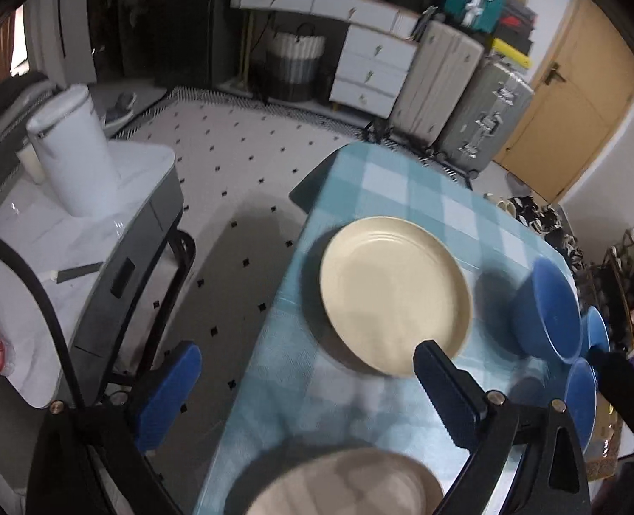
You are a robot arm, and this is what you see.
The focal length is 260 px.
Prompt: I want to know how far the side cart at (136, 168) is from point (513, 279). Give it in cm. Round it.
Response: 76 centimeters

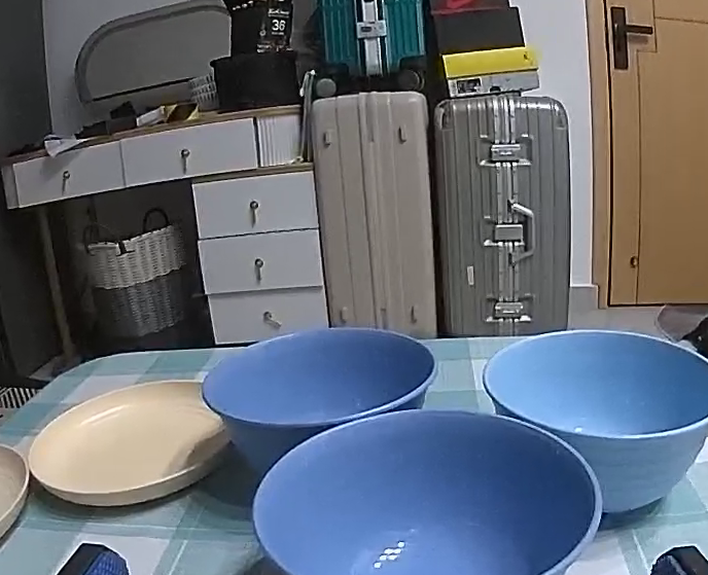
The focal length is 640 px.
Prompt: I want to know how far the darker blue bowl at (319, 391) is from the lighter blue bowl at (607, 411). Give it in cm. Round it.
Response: 23 centimeters

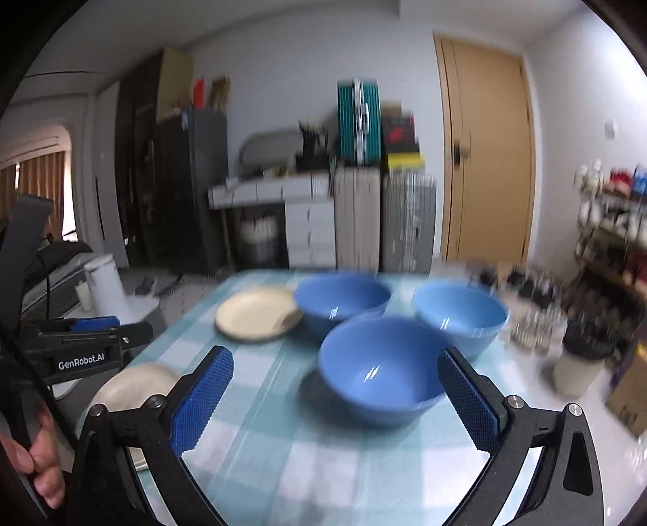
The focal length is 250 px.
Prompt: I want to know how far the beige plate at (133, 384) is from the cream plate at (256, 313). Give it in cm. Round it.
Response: 30 centimeters

